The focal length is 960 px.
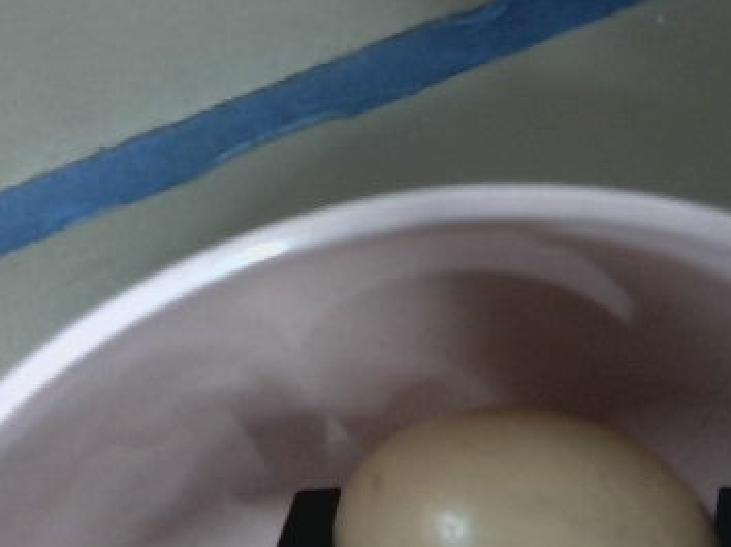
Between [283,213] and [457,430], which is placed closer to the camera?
[457,430]

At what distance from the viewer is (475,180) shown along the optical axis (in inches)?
6.27

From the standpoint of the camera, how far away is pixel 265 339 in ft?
0.52

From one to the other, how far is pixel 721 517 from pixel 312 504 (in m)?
0.06

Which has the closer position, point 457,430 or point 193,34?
point 457,430

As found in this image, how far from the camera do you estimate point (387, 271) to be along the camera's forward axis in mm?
156

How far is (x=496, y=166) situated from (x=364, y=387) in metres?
0.04

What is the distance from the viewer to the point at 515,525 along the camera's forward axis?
5.02 inches

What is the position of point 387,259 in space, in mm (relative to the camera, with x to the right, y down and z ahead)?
(4, -2, 156)

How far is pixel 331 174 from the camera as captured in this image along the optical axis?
16.0 cm

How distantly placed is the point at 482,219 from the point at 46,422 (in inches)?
3.07

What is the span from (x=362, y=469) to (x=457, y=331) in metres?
0.03

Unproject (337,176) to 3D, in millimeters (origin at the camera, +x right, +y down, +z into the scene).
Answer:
(-5, -16, 160)

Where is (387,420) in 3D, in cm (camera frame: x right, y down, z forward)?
(0.4, 2.4, 16.2)

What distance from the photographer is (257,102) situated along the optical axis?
0.519 ft

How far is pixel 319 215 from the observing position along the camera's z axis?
0.526 feet

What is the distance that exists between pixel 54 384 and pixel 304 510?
0.154ft

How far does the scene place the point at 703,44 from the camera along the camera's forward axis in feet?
0.50

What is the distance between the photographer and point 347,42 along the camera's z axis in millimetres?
157

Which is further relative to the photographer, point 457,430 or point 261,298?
point 261,298

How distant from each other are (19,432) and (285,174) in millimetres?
60
